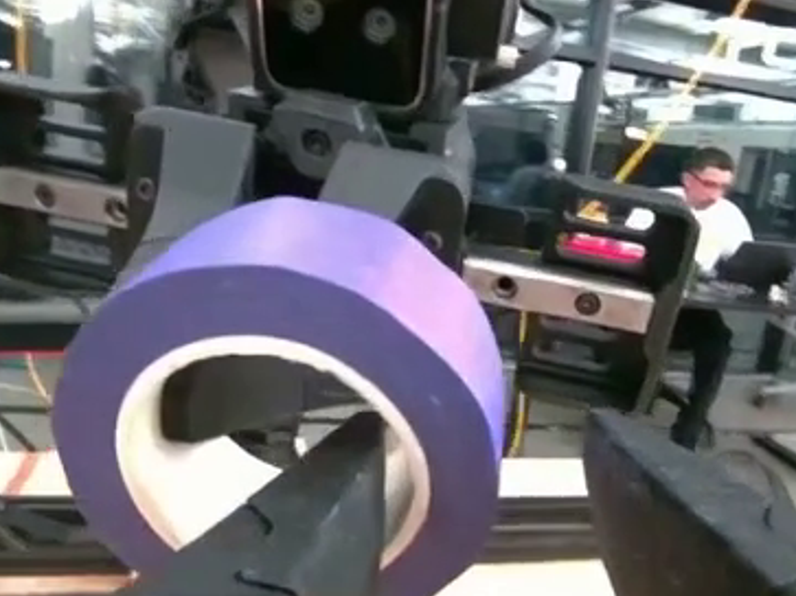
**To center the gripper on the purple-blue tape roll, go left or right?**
Left

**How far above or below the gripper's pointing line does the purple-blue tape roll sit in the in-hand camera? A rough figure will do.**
0.03 m up

